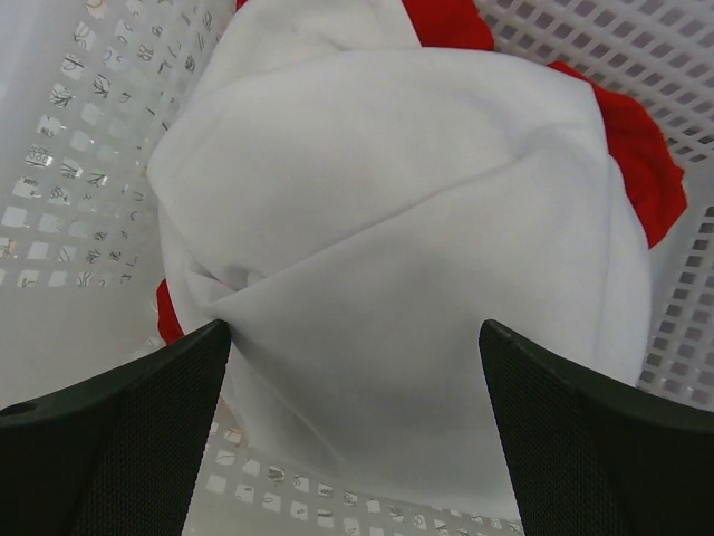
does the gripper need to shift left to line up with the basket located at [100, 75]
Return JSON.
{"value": true}
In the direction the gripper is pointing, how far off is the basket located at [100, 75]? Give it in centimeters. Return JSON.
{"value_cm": 7.0}
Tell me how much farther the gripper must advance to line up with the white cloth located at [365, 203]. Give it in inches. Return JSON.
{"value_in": 1.2}
